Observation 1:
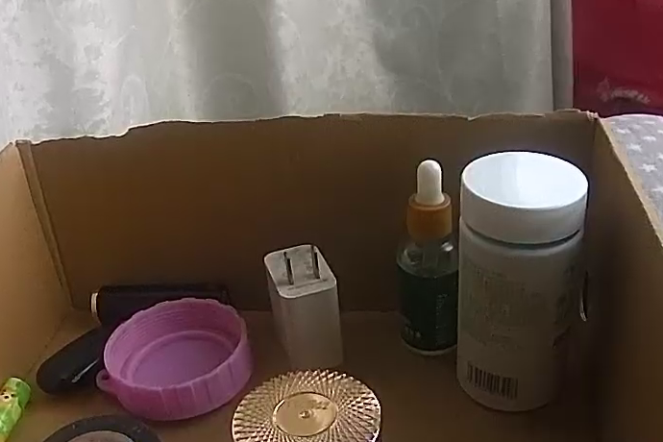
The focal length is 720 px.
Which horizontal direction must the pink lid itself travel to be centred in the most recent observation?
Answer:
Right.
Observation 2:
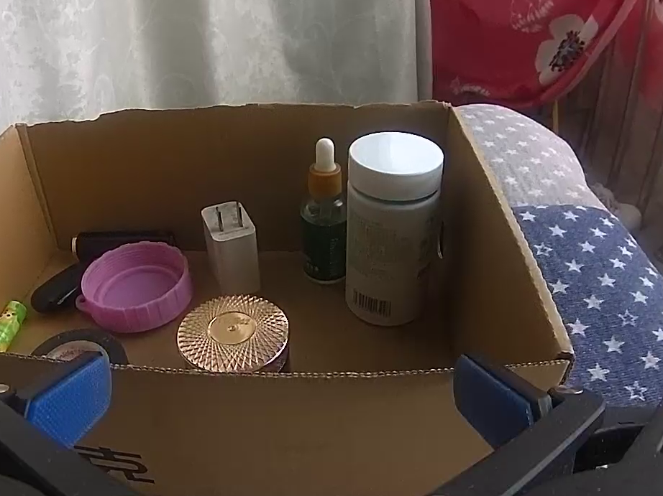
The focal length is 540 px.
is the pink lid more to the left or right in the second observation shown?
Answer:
Left.
